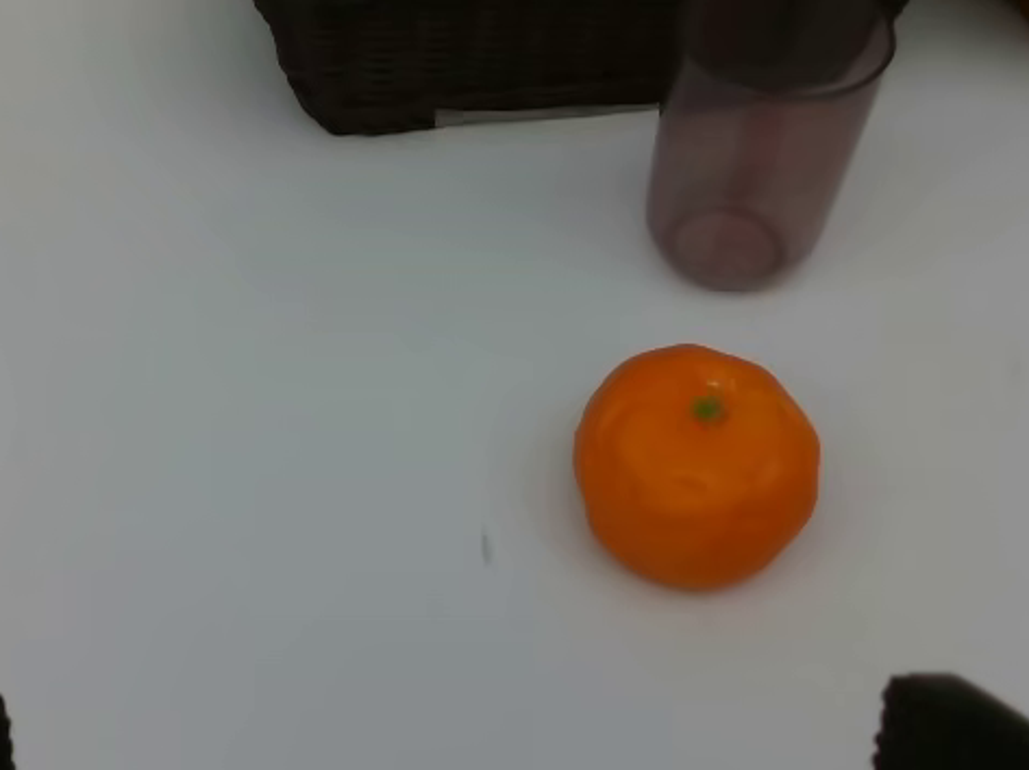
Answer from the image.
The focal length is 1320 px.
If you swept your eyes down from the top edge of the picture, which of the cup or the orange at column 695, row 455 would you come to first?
the cup
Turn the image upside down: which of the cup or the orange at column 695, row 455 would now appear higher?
the orange
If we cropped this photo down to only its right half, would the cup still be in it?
yes
